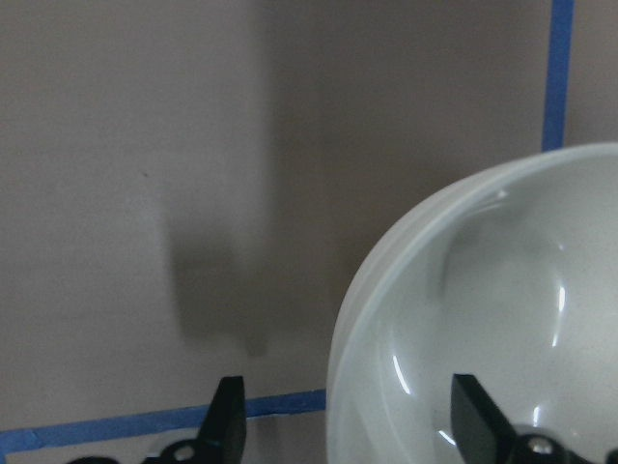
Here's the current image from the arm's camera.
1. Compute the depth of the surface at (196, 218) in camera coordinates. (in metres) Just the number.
0.172
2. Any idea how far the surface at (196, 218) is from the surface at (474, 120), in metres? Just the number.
0.118
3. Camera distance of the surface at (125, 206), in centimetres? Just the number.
16.6
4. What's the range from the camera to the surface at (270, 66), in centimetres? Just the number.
16.4
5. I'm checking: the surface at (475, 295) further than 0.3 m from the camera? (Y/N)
N
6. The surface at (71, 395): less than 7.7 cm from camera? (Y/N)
N
